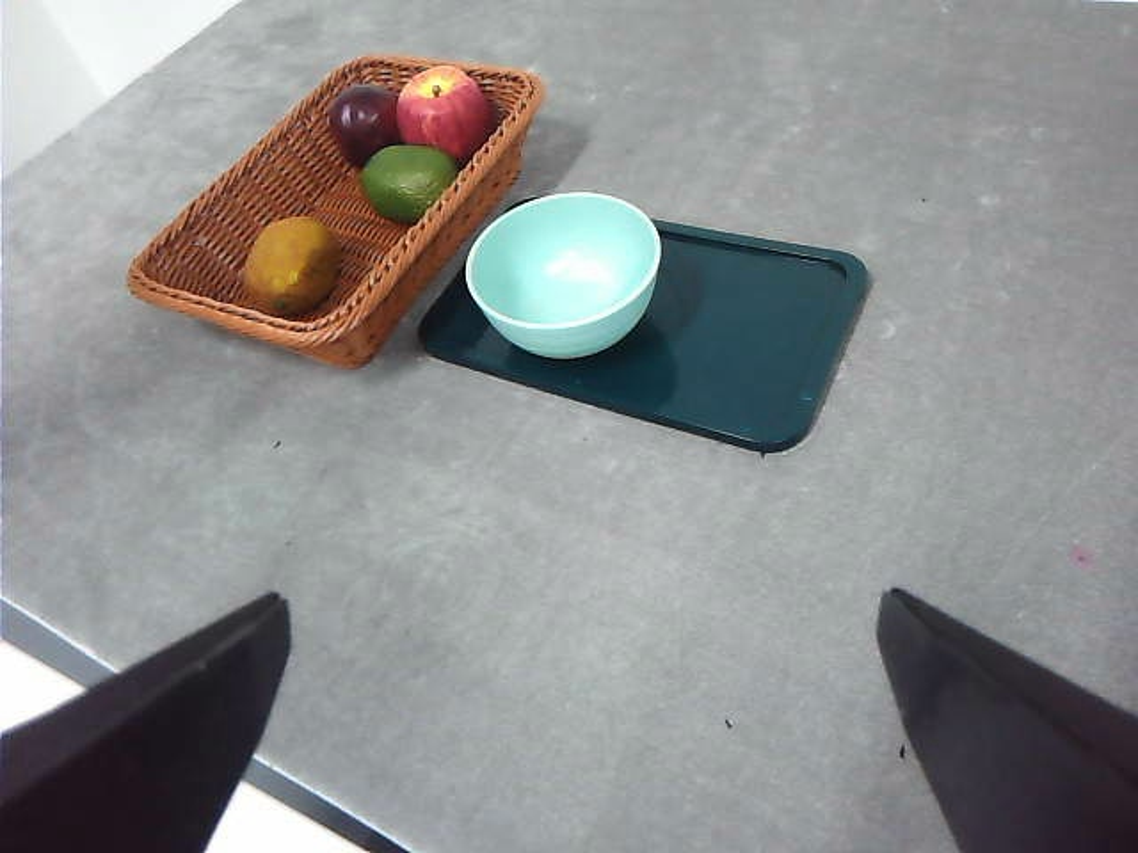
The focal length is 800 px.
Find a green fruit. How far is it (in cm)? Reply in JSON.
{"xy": [411, 178], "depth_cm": 56.3}
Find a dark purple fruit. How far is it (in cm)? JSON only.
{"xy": [365, 121], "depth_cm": 60.5}
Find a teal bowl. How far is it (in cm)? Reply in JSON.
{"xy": [564, 271], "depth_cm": 53.5}
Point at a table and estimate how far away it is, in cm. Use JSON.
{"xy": [536, 589], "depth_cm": 41.9}
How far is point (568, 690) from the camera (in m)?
0.39
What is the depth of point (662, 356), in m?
0.50
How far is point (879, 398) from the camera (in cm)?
45.7
